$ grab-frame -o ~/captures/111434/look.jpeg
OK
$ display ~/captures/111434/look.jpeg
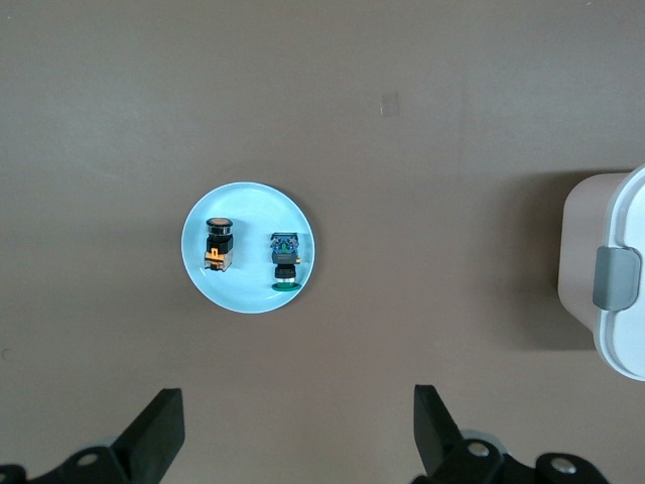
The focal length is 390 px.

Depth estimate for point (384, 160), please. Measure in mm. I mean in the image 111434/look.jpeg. 521 millimetres
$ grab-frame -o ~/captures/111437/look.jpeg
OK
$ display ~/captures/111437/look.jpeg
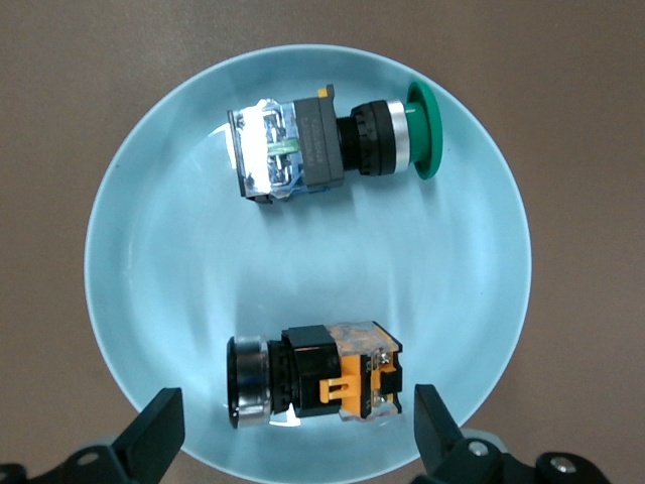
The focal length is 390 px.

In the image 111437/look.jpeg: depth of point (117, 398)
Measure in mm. 180 millimetres
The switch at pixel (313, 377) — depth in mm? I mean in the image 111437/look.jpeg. 147 millimetres
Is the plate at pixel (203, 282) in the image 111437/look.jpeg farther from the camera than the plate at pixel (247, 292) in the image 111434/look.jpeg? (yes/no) No
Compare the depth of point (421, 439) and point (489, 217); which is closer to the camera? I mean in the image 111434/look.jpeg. Point (421, 439)
